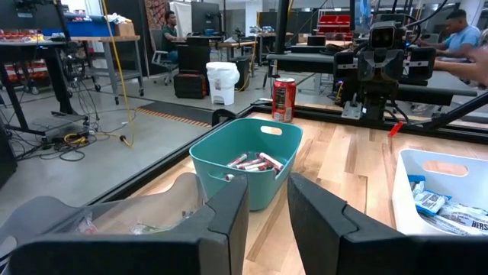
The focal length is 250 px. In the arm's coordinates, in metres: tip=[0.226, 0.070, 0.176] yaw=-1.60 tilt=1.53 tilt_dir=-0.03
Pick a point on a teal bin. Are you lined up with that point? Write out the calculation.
Teal bin: at (245, 137)
Spot straight below the gripper: below the picture
Error right in the picture ≈ -0.013 m
Error up in the picture ≈ 0.397 m
Picture right, in the arm's axes = (cos(yaw), sin(yaw)) = (cos(-1.60), sin(-1.60)) = (-0.029, -1.000)
Picture up, in the arm's axes = (-sin(yaw), cos(yaw)) = (1.000, -0.029)
Move = error right * picture right + error up * picture up = -0.013 * (-0.029, -1.000) + 0.397 * (1.000, -0.029) = (0.397, 0.001) m
Target = tip + move = (0.226, 0.070) + (0.397, 0.001) = (0.623, 0.071) m
Length of the move = sqrt(0.397^2 + 0.001^2) = 0.397 m
Lined up (within 0.02 m)? 0.397 >= 0.02, so no
